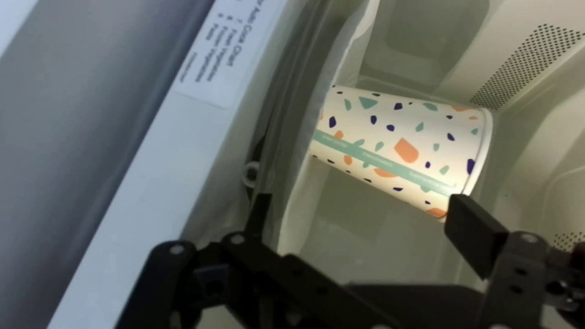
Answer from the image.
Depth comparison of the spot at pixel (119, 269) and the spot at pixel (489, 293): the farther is the spot at pixel (119, 269).
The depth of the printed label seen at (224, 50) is 13.4 cm.
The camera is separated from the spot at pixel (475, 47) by 32.5 cm.
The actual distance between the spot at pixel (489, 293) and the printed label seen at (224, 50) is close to 12.0 cm.
